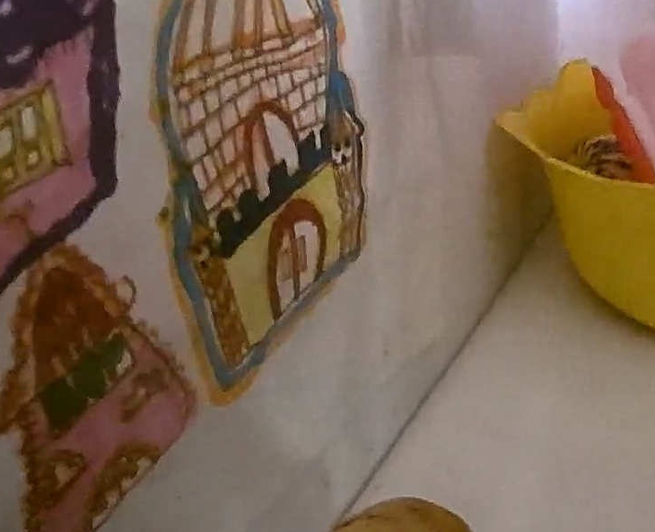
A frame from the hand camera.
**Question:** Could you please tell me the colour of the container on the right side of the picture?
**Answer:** Bright yellow

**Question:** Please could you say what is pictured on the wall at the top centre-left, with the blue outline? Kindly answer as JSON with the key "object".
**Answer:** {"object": "drawing of a brick building with arched openings"}

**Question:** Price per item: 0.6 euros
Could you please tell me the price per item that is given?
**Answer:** The price per item is 0.6 euros.

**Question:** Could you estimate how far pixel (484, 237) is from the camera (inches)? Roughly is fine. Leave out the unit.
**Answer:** 13

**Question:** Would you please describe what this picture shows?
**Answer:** The picture shows a pale wall decorated with colourful drawings of buildings, next to a white surface with a yellow container on the right and part of a rounded brownish object at the bottom.

